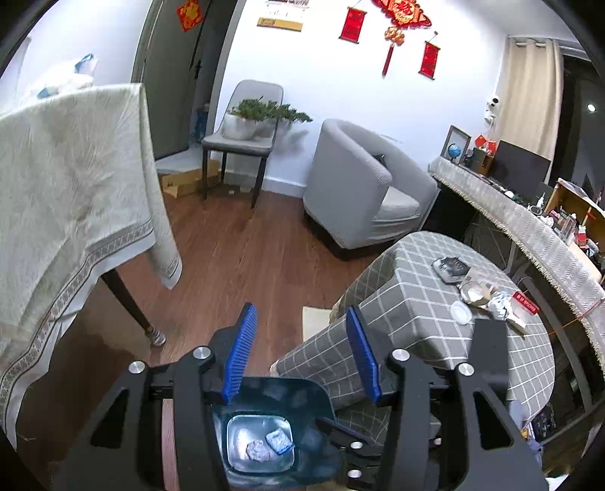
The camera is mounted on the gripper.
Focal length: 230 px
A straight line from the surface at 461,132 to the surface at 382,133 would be seventy-five centimetres long.
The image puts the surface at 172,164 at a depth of one hundred eighty-five centimetres.
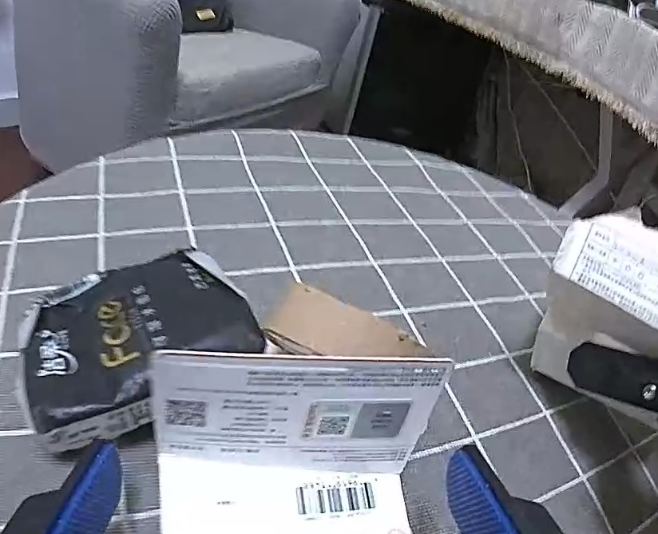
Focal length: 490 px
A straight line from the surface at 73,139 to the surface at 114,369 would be eighty-seven centimetres long.
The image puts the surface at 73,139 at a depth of eighty-three centimetres.
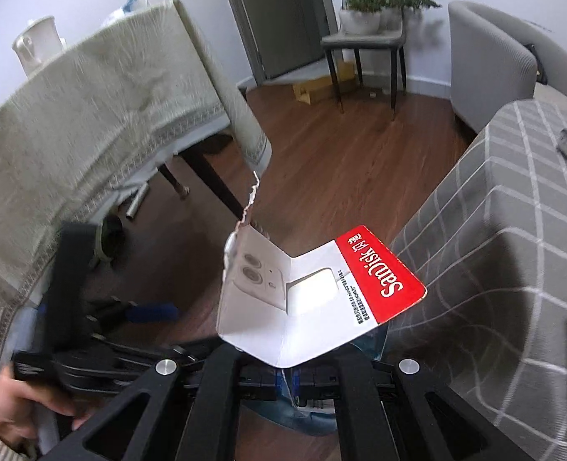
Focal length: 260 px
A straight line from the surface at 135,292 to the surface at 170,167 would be eighty-four centimetres long.
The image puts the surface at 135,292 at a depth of eighty-two centimetres.
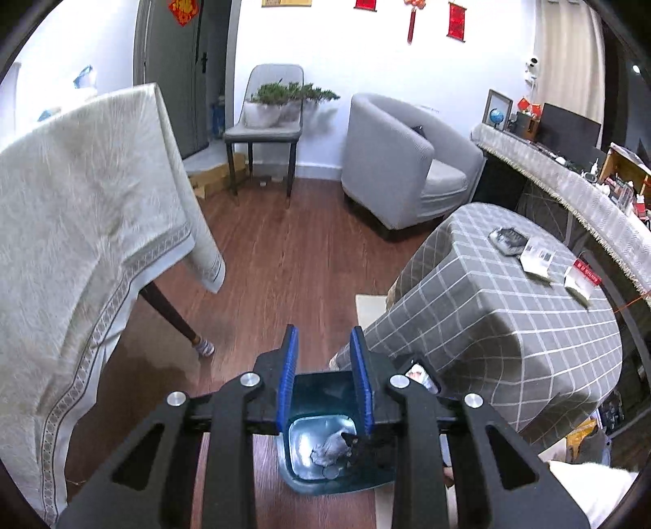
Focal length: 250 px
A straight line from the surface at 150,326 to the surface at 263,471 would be sixty-two centimetres long.
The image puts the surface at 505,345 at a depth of twenty-three centimetres.
